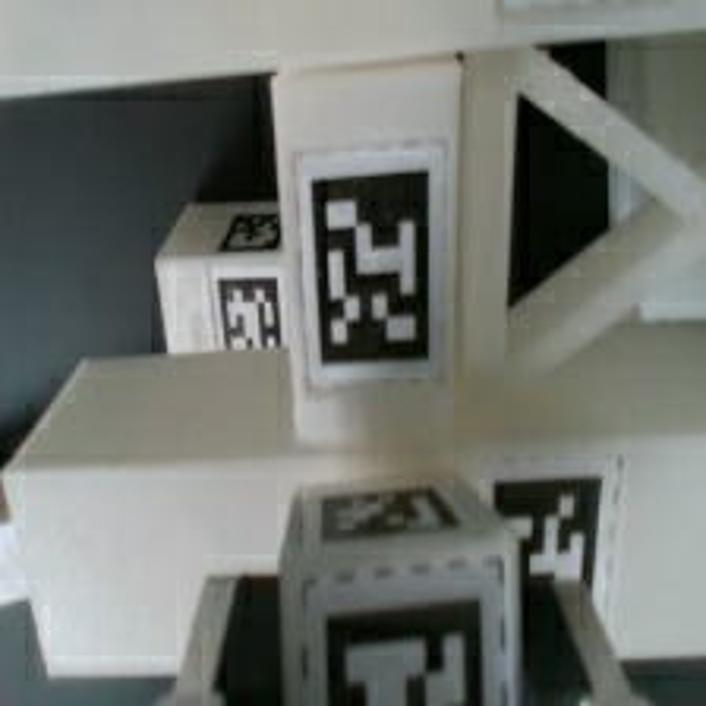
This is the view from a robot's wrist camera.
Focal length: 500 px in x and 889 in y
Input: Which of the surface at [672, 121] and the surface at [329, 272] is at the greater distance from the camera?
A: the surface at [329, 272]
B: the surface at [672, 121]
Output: B
